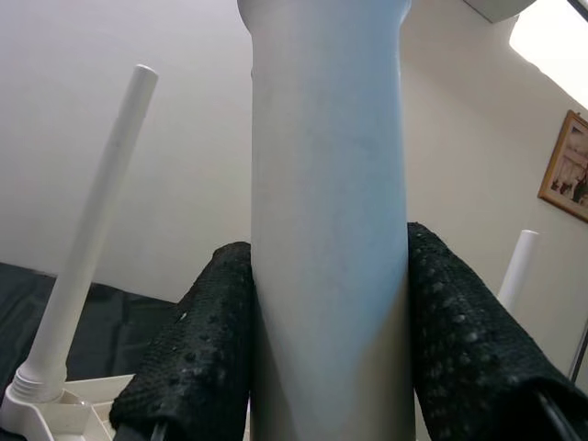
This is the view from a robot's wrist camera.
Please tell me the depth of the spot at (318,416) as seen from the camera. Report lengths in cm. Return JSON. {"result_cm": 6.9}
Please tell me the depth of the spot at (288,113) as seen from the camera. Report lengths in cm. Return JSON. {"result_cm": 7.9}
Please tell me the depth of the spot at (266,341) as seen from the camera. Report lengths in cm. Return JSON. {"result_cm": 7.5}
Please tell me the depth of the spot at (65,391) as seen from the camera. Report lengths in cm. Return JSON. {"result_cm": 42.5}
Please tell me the depth of the spot at (356,272) as seen from the camera. Report lengths in cm. Return JSON. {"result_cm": 7.3}
Please tell me the depth of the spot at (376,199) as seen from the camera. Report lengths in cm. Return JSON. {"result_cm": 7.6}
Is the spot at (322,319) less than 15 centimeters away from where the picture was taken? Return JSON. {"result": true}
need distance the spot at (288,113) to the spot at (356,272)
Report lengths in cm. Return JSON. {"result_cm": 3.6}
